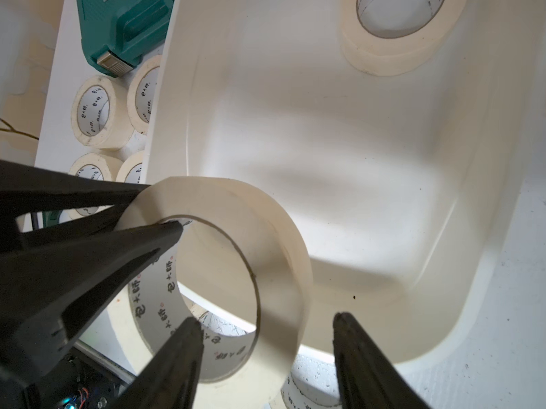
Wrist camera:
- The spot at pixel 513,245: less than 13 inches from camera? (Y/N)
- Y
- Estimate the distance between the camera and the spot at pixel 78,313.
- It's 4 inches away.
- If I'm looking through this camera, how far away is the spot at pixel 412,275?
- 10 inches from the camera.
- how far between the spot at pixel 396,231 and the spot at pixel 449,63
- Best guess: 7 inches.
- Distance of the spot at pixel 449,63 from the lens?
- Close to 10 inches.
- For the log: distance between the spot at pixel 385,164 and the spot at pixel 513,245?
- Close to 5 inches.
- Work out how far the spot at pixel 78,313 is from the spot at pixel 399,236.
- About 11 inches, straight-line.
- What distance separates the spot at pixel 396,231 from the camera?
- Around 10 inches.
